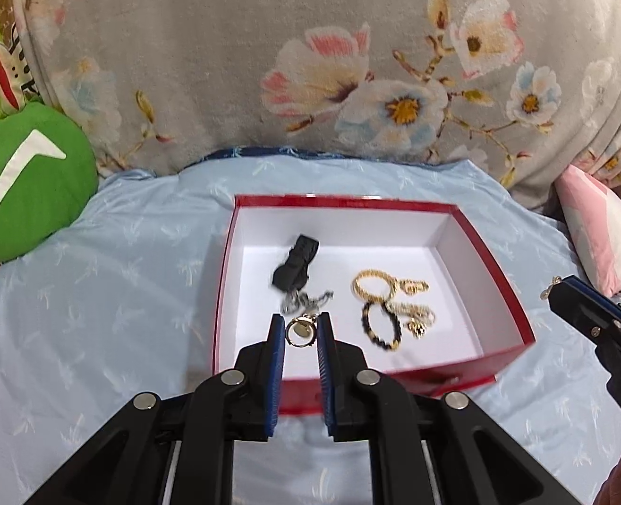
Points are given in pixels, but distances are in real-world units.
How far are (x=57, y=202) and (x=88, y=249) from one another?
0.150m

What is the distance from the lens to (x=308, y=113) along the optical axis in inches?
18.79

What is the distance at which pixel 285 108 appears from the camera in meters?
0.464

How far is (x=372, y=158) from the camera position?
22.57 inches

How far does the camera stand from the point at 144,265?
37.2cm

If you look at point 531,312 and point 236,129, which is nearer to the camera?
point 531,312

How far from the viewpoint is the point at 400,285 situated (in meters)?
0.393

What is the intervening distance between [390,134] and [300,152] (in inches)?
7.12

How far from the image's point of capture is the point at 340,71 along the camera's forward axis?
16.07 inches

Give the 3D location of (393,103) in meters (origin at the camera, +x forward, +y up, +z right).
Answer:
(0.464, 0.268, 0.153)

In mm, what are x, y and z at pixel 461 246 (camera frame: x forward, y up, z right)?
(389, 8, 224)

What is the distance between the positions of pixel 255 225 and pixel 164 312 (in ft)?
0.558

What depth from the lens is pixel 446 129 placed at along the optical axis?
0.518m

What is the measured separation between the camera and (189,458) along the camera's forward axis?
0.146ft

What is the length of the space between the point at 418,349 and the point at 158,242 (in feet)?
1.309

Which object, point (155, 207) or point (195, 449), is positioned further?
point (155, 207)

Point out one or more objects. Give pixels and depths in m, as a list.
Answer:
- blue sheet [112, 307]: 0.316 m
- red box [514, 302]: 0.278 m

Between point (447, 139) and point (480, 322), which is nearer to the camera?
point (480, 322)
